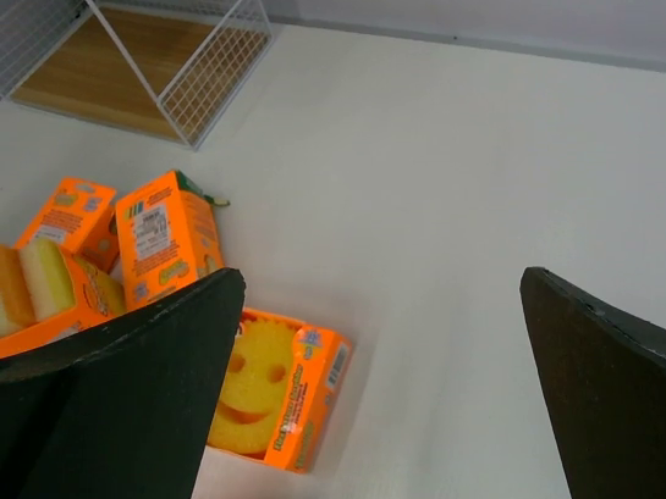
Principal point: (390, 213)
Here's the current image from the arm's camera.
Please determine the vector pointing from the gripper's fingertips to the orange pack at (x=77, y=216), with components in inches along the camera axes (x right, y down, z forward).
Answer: (-11.5, -0.7, 11.8)
